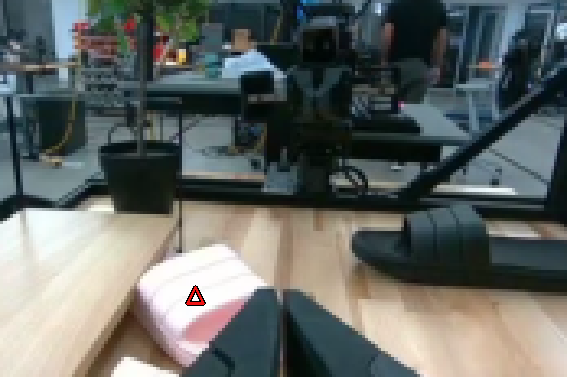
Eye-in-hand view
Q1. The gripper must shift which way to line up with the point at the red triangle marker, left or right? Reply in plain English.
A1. The point at the red triangle marker? left.

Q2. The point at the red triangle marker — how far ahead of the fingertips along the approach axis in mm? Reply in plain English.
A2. Looks like 251 mm.

